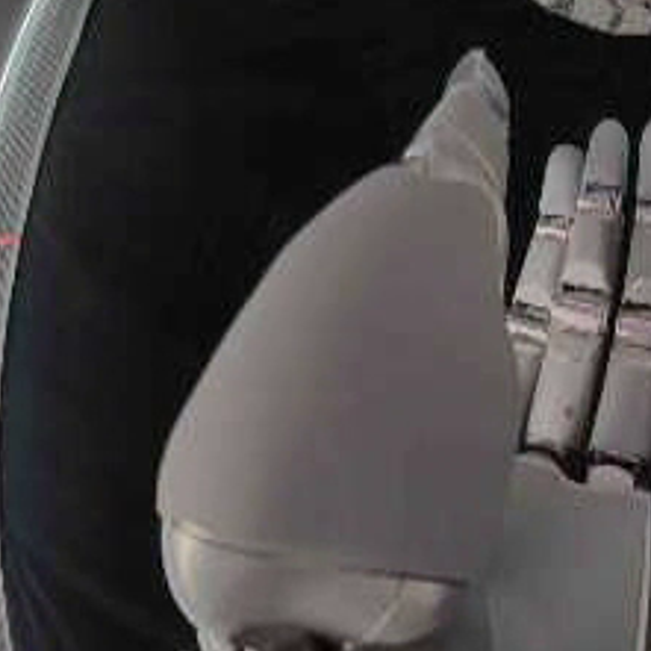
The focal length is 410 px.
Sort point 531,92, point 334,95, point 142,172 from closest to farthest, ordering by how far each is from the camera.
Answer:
point 531,92 < point 334,95 < point 142,172

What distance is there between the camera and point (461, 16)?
0.615 m

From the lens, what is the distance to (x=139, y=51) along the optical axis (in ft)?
3.670

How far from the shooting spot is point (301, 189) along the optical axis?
2.450ft

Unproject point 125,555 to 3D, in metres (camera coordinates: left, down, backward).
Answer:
(0.437, 0.396, -0.799)

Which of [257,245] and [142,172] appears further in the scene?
[142,172]

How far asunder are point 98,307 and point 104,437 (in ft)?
0.841

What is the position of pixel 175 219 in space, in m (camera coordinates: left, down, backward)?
(0.354, -0.180, -0.912)

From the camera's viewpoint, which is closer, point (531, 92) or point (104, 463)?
point (531, 92)

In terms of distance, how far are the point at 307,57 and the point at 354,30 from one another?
4.43 inches

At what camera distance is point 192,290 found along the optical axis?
2.821 feet

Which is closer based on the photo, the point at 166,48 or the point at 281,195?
the point at 281,195

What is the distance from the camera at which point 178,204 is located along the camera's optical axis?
915mm

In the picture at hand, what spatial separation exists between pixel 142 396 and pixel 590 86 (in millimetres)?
1017

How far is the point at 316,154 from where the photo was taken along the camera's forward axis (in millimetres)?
738

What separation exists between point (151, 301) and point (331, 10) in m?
0.657

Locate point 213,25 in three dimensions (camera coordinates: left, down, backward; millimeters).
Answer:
(335, -613, -952)

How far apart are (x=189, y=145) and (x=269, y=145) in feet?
0.828

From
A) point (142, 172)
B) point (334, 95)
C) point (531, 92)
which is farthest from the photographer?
point (142, 172)

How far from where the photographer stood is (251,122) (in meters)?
0.831

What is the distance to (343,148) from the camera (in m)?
0.709

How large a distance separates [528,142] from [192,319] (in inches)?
27.64

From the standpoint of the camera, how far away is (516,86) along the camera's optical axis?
0.553m
